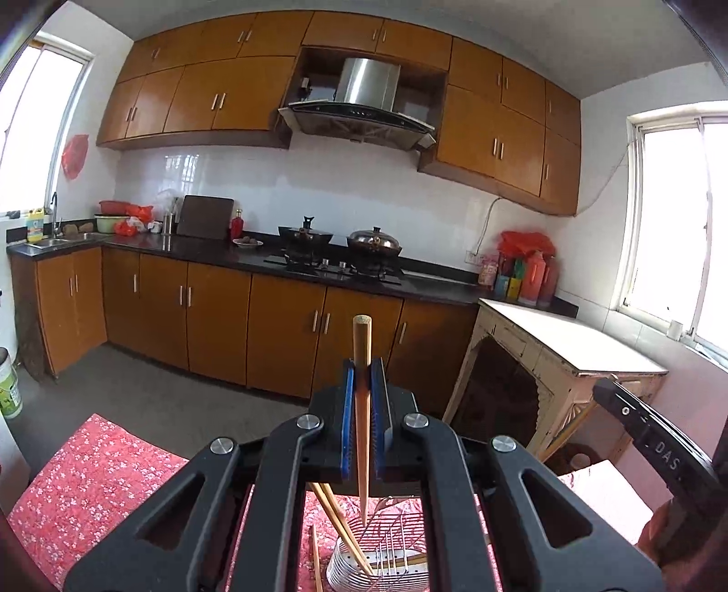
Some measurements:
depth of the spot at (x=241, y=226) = 1.668m
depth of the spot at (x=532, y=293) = 1.552m
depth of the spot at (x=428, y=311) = 1.351m
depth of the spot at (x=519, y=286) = 1.653m
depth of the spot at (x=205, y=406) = 1.218m
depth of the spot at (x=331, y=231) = 1.771m
